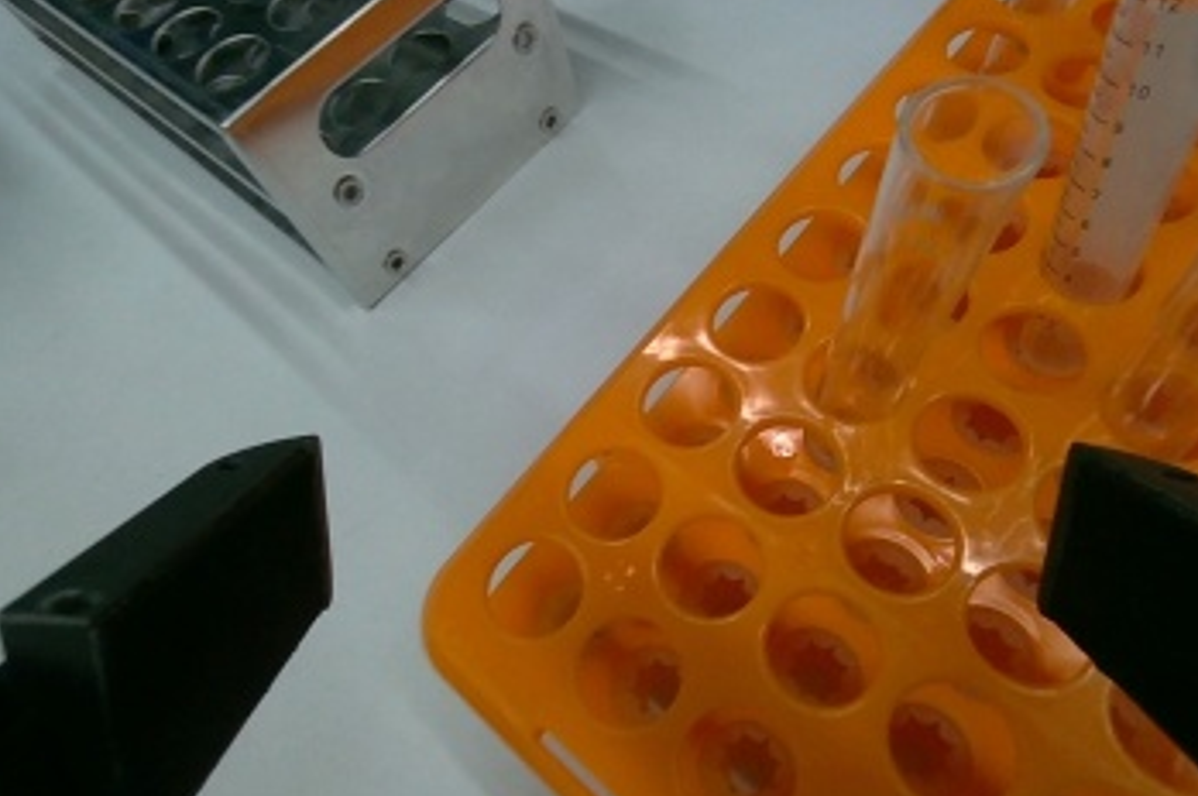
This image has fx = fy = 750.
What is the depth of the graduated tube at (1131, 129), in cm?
11.2
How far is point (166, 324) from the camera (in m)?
0.250
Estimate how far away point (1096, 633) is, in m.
0.081
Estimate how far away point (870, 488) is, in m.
0.130
